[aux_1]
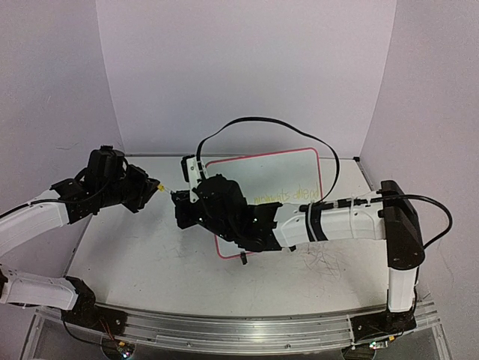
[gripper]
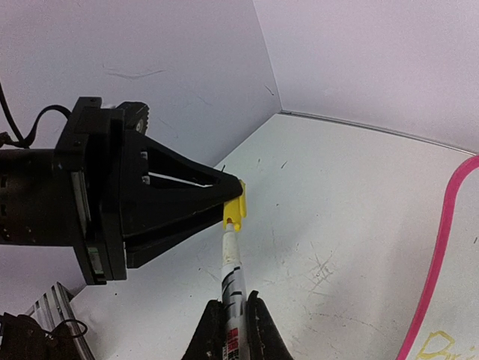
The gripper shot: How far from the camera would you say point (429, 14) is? 30.8 centimeters
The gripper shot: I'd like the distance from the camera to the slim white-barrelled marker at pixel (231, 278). 10.2 centimeters
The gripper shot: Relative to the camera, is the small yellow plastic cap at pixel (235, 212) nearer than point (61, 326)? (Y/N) Y
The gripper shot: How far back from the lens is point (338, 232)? 37.4 centimeters
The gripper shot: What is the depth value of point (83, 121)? 10.7 centimeters
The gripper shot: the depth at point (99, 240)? 11.3 centimeters
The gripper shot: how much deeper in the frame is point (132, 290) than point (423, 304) 29.8 centimeters
